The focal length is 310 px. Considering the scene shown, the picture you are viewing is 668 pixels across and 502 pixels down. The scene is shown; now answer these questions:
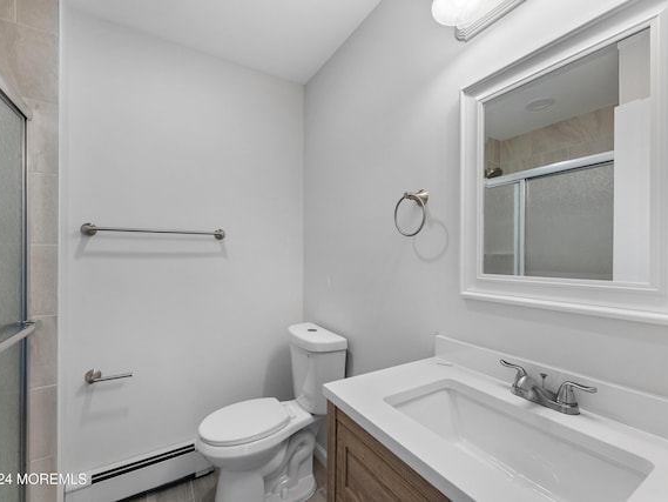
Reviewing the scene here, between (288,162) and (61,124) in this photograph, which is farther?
(288,162)

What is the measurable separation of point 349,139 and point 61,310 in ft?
4.92

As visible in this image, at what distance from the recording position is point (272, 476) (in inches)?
58.7

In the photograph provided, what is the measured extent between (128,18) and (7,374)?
1.61 metres

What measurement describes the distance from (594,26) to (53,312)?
2003 millimetres

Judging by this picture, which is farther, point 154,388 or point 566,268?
point 154,388

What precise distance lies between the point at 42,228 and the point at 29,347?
46 centimetres

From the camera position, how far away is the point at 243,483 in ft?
4.45

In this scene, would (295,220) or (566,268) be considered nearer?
(566,268)

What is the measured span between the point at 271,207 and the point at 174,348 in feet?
3.17

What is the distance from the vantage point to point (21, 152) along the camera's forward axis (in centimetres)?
121

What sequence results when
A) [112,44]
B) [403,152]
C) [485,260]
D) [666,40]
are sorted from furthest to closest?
[112,44], [403,152], [485,260], [666,40]

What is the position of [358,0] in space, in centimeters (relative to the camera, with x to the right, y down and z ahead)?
(11, -113, 139)

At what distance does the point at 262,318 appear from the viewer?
1940mm

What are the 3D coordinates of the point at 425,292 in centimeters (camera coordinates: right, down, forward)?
(35, 15, 115)

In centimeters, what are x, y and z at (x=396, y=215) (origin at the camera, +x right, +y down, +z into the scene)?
(26, -14, 126)

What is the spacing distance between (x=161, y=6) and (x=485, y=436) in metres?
2.12

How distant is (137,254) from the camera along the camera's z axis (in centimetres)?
163

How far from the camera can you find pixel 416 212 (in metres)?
1.20

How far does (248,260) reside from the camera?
1908mm

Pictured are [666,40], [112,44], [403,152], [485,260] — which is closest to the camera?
[666,40]

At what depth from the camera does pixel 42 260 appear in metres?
1.28

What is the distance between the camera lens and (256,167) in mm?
1929
